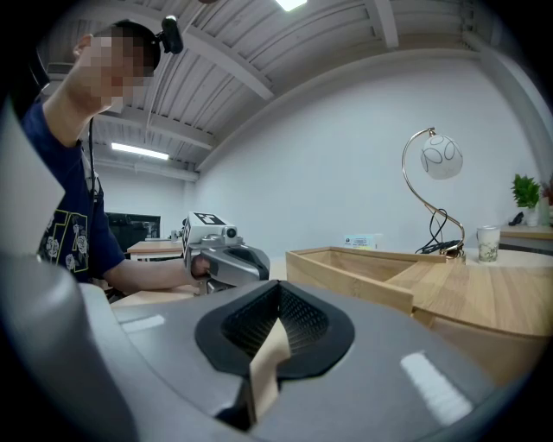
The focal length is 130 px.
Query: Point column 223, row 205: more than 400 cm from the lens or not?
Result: No.
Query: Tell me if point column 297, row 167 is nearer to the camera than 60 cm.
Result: No.
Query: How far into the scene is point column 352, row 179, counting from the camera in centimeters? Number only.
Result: 93.3
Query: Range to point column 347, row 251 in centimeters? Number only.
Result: 26.7
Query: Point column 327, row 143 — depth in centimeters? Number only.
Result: 103.6
